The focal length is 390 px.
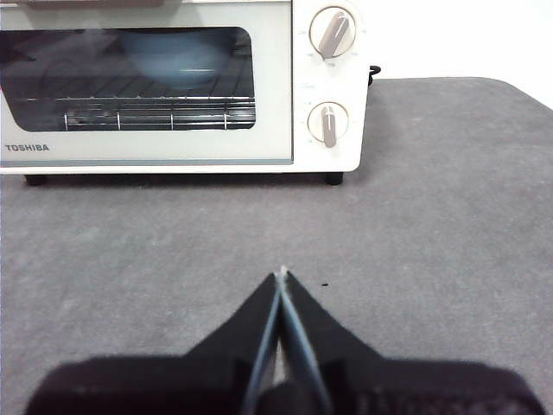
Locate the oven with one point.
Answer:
[182, 82]

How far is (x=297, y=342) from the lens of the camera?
92mm

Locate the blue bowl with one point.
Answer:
[168, 56]

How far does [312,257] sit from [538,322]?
6.31 inches

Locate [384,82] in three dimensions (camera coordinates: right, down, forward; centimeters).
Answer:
(18.2, -22.4, 70.7)

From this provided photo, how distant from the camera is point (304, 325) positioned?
0.092 m

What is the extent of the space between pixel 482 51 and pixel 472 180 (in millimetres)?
418

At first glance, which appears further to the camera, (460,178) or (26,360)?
(460,178)

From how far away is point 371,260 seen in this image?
12.21 inches

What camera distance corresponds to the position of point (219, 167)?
37.5cm

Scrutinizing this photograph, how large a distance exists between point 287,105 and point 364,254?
146 mm

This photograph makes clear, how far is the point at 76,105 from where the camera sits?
347mm

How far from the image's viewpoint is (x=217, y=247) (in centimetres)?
32.5

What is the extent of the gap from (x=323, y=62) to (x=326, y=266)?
165 millimetres

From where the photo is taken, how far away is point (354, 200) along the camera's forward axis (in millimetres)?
385

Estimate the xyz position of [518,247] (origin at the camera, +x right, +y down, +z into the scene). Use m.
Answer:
(0.194, 0.034, 0.323)

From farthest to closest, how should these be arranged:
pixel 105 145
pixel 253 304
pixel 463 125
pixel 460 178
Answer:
pixel 463 125 > pixel 460 178 > pixel 105 145 > pixel 253 304

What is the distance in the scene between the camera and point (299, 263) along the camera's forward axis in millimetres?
309

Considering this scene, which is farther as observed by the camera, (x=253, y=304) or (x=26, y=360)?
(x=26, y=360)
